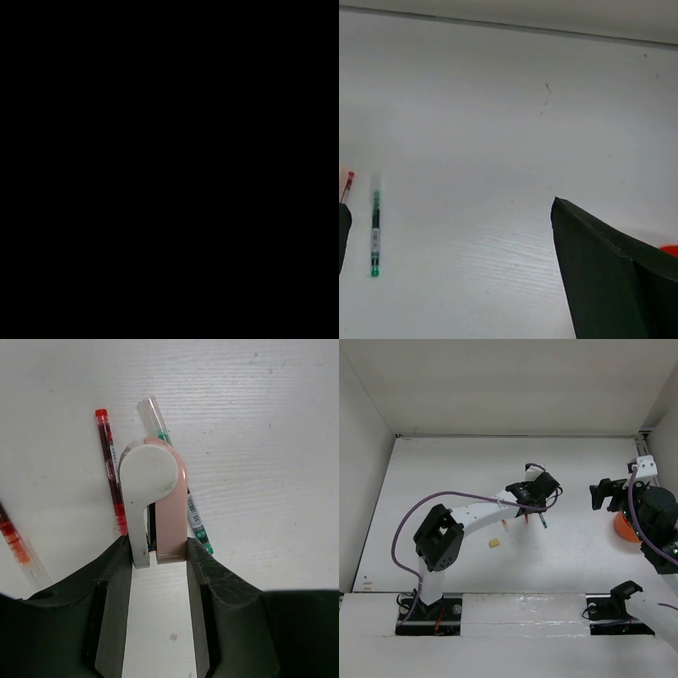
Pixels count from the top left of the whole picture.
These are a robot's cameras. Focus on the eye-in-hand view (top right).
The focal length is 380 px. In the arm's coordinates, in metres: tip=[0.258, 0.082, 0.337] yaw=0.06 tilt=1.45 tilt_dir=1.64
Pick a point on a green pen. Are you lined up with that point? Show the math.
Green pen: at (376, 234)
Where the gripper would land if lowered straight down: (474, 333)
Gap right in the image: about -0.121 m
Gap up in the image: about 0.115 m
Image right, in the arm's axes = (cos(yaw), sin(yaw)) = (cos(0.06), sin(0.06)) = (0.998, 0.060)
Image up, in the arm's axes = (-sin(yaw), cos(yaw)) = (-0.060, 0.998)
Move = gap right * image right + gap up * image up = -0.121 * (0.998, 0.060) + 0.115 * (-0.060, 0.998) = (-0.128, 0.108) m
Target = tip + move = (0.258, 0.082) + (-0.128, 0.108) = (0.130, 0.190) m
Distance to move = sqrt((-0.128)^2 + 0.108^2) = 0.167 m
Lined up (within 0.02 m)? 0.167 >= 0.02, so no
